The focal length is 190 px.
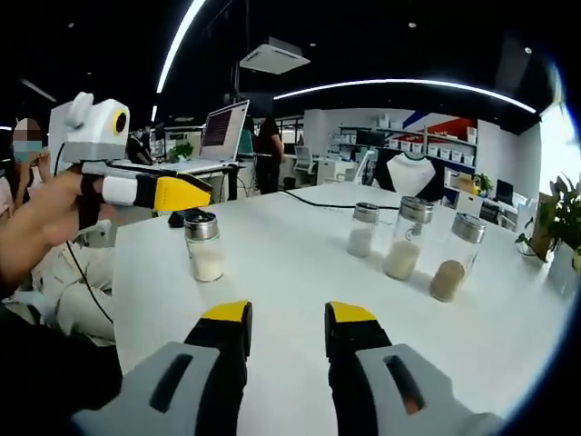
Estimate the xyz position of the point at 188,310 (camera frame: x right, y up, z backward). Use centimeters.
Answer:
(-11.7, -10.9, -18.4)

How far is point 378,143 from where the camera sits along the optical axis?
10.720ft

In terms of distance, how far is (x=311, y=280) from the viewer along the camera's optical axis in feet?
0.853

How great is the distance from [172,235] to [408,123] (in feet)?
18.381

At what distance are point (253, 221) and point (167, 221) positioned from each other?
0.233m

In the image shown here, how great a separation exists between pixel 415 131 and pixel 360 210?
207.27 inches

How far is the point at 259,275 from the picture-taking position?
0.868 feet

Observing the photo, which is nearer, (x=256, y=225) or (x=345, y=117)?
(x=256, y=225)

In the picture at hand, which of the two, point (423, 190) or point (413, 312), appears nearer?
point (413, 312)

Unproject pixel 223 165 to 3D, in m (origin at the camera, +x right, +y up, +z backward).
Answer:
(-0.221, 0.178, -0.618)

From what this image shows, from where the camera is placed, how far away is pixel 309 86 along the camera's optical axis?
384.8 centimetres

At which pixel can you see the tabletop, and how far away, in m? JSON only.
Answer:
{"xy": [300, 263], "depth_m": 0.299}

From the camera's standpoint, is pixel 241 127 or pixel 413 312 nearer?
pixel 413 312

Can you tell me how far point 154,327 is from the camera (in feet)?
0.481

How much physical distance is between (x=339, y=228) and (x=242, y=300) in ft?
0.986

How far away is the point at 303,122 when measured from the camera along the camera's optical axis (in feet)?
18.107

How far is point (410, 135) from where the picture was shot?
3.908 meters

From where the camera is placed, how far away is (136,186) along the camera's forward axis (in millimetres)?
116
